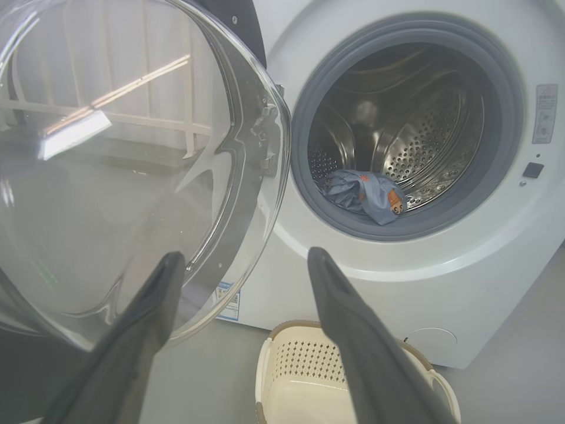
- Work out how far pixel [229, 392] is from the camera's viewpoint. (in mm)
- 517 millimeters.
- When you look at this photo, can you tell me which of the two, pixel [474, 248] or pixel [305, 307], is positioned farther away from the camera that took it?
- Pixel [305, 307].
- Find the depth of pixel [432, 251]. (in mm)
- 506 millimeters.
